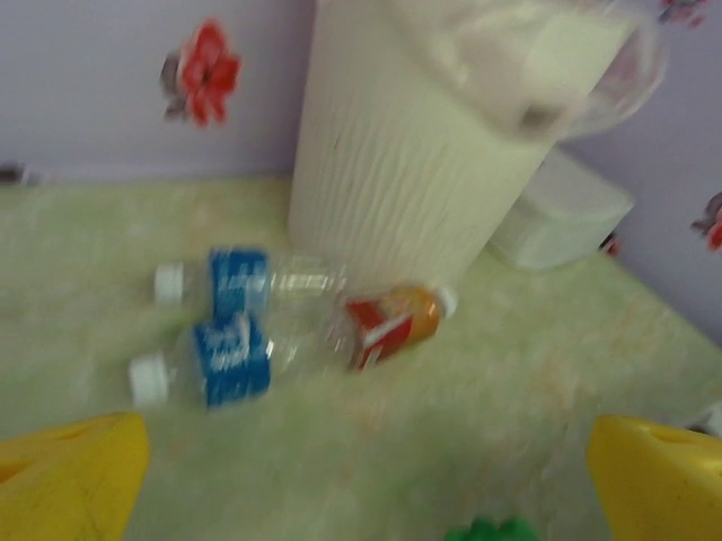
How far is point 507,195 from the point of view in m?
0.39

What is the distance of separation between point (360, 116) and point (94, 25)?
29.0 centimetres

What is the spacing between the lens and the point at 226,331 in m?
0.31

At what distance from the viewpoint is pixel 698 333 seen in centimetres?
60.4

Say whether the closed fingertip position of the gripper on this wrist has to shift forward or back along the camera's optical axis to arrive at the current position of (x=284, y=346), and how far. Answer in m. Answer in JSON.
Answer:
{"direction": "forward", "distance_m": 0.252}

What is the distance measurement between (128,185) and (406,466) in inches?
16.43

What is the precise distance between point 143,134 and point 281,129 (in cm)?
17.0

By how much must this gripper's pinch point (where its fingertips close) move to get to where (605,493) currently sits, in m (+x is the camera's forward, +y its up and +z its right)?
(-0.006, -0.016, 0.049)

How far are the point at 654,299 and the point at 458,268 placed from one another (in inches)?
14.67

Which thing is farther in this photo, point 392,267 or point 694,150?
point 694,150

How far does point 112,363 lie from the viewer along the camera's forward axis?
1.108 feet

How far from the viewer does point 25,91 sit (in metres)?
0.43

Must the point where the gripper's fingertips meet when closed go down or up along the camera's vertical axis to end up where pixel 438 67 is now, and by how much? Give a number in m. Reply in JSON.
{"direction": "up", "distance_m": 0.165}

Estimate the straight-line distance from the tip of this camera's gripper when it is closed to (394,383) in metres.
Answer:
0.31

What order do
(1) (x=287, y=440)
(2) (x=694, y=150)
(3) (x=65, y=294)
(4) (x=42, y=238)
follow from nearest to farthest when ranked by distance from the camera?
(1) (x=287, y=440)
(3) (x=65, y=294)
(4) (x=42, y=238)
(2) (x=694, y=150)

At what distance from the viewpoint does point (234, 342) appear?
0.31 m

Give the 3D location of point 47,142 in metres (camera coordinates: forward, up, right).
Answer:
(0.465, 0.135, -0.332)

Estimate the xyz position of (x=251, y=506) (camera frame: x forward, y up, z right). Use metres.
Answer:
(0.292, -0.157, -0.073)

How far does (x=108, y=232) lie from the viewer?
435mm

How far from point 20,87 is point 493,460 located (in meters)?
0.56

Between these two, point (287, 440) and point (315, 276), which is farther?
point (315, 276)

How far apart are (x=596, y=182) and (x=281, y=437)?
0.58 m

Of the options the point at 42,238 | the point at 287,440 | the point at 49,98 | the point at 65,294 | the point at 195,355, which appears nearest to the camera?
the point at 195,355

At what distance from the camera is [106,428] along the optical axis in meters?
0.08

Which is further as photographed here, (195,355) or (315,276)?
(315,276)

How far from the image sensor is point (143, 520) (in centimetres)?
27.0

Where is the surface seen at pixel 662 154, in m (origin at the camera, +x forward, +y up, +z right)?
(0.673, 0.177, 0.463)
